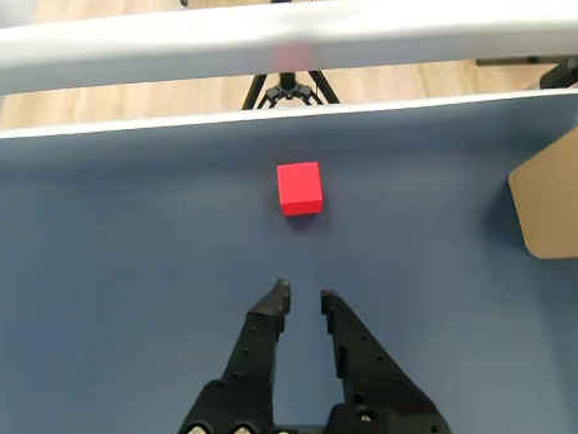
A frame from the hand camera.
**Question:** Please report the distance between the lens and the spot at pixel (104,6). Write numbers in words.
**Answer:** One hundred forty-one centimetres.

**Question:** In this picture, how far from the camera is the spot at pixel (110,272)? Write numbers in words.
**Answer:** Twenty-five centimetres.

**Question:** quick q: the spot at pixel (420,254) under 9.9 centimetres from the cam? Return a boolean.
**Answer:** False

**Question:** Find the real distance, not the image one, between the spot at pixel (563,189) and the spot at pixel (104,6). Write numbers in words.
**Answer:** One hundred eighty-three centimetres.

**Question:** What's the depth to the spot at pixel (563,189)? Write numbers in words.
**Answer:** Twenty centimetres.

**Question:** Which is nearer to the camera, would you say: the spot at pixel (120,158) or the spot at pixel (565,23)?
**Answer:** The spot at pixel (565,23).

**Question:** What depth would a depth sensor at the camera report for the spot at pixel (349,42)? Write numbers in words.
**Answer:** Twenty centimetres.

